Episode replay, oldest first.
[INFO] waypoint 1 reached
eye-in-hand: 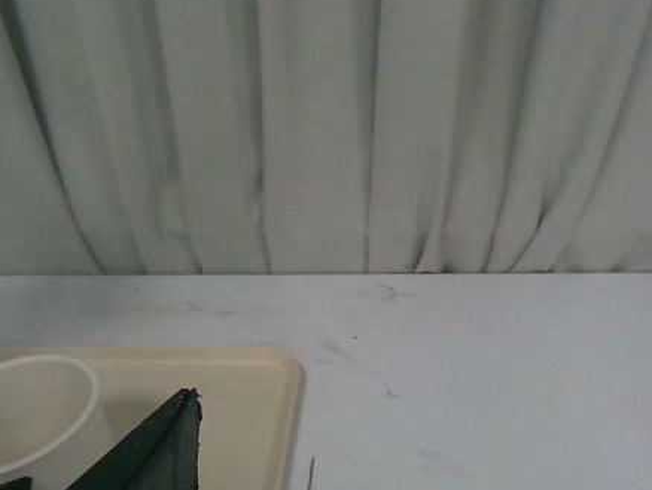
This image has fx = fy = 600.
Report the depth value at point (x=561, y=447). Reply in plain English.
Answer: Roughly 412 millimeters.
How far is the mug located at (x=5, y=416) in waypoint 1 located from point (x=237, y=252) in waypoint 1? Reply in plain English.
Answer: Straight line: 278 millimeters.
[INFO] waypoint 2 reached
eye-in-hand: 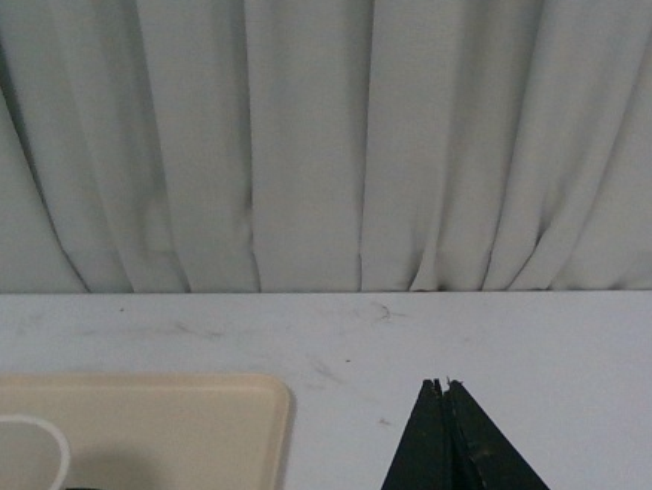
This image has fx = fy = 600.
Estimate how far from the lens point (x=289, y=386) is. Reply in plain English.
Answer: Approximately 490 millimeters.
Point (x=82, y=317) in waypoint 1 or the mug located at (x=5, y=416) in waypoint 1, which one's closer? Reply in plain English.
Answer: That would be the mug located at (x=5, y=416) in waypoint 1.
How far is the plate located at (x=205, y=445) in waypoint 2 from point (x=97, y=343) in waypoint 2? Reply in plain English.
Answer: My estimate is 175 millimeters.
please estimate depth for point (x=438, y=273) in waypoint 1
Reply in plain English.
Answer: The camera is 617 millimeters from point (x=438, y=273) in waypoint 1.
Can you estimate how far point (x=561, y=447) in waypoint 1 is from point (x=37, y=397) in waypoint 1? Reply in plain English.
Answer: I get 350 millimeters.
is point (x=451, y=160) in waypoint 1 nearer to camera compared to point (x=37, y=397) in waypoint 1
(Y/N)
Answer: N.
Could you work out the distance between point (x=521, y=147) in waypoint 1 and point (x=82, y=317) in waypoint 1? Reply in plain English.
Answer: Estimated: 436 millimeters.
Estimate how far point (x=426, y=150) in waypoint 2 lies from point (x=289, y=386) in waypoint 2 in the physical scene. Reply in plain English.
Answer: About 224 millimeters.
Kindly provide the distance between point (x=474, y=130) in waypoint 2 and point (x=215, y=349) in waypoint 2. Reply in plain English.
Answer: Around 296 millimeters.
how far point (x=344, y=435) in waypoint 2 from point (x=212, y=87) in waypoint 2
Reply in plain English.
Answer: approx 284 millimeters
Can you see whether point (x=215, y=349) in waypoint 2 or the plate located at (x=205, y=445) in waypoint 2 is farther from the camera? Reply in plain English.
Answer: Farther: point (x=215, y=349) in waypoint 2
